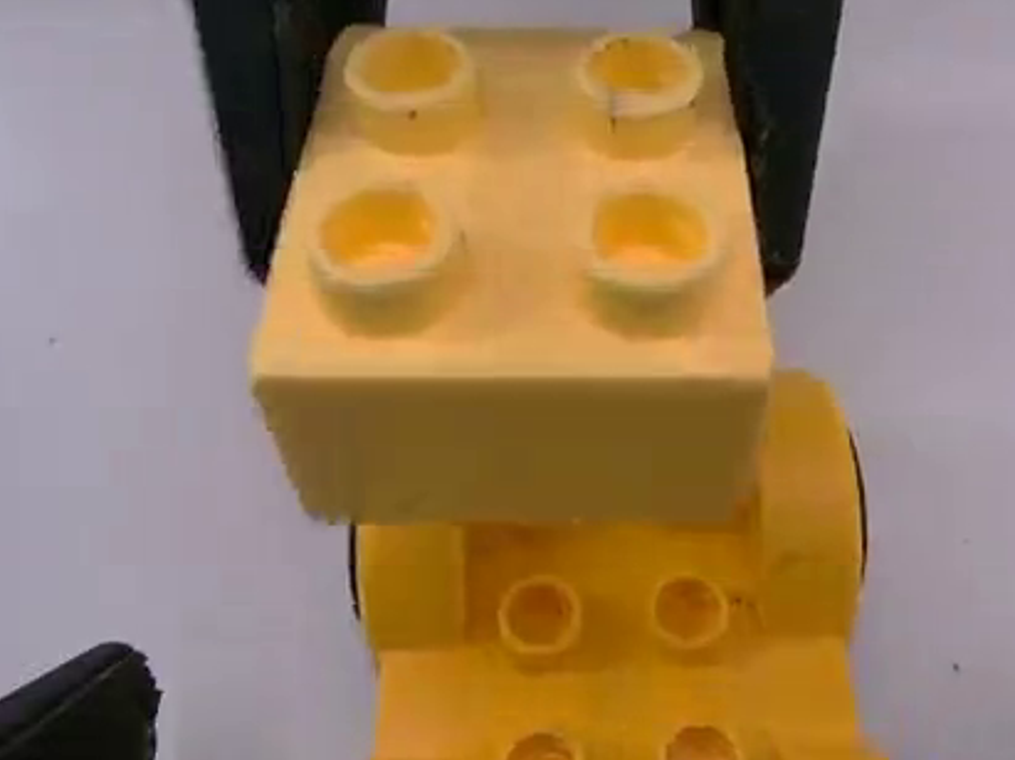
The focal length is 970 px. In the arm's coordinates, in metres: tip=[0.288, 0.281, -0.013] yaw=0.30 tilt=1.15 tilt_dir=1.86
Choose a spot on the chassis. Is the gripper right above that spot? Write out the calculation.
Chassis: at (618, 687)
Spot straight below the gripper: (622, 694)
Offset right in the picture ≈ 0.000 m
Offset up in the picture ≈ 0.003 m
Picture right, in the arm's axes = (cos(yaw), sin(yaw)) = (cos(0.30), sin(0.30)) = (0.955, 0.296)
Picture up, in the arm's axes = (-sin(yaw), cos(yaw)) = (-0.296, 0.955)
Move = offset right × picture right + offset up × picture up = 0.000 × (0.955, 0.296) + 0.003 × (-0.296, 0.955) = (-0.001, 0.003) m
Target = tip + move = (0.288, 0.281) + (-0.001, 0.003) = (0.287, 0.284) m
Length of the move = √((-0.001)² + 0.003²) = 0.003 m
Lined up (within 0.02 m)? 0.003 < 0.02, so yes
